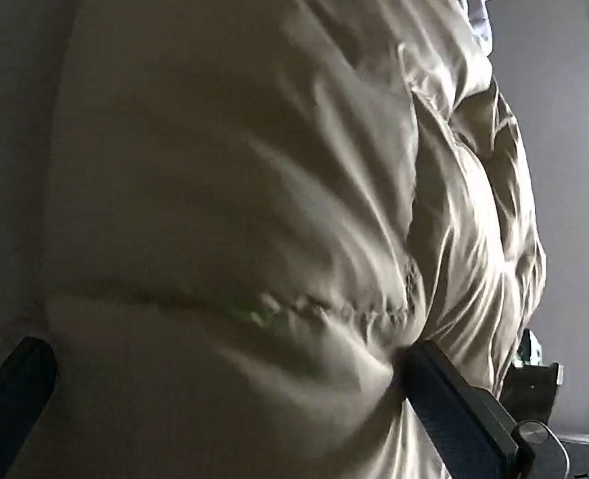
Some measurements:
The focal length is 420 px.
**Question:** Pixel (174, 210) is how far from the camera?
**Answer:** 7.9 cm

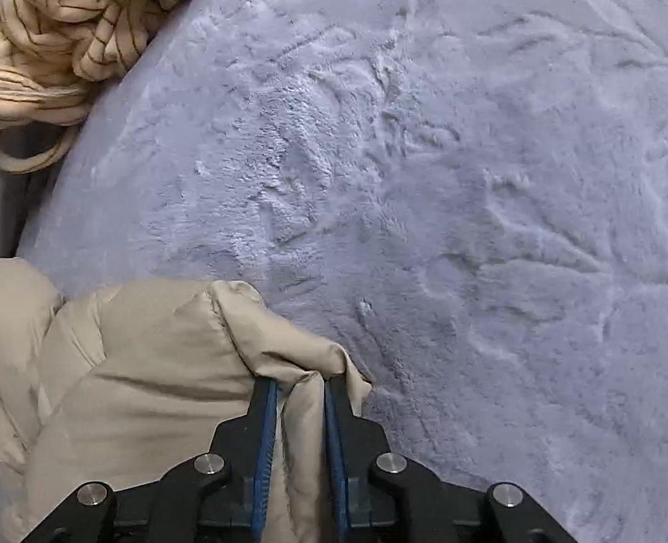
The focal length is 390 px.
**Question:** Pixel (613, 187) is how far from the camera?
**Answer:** 6.7 cm

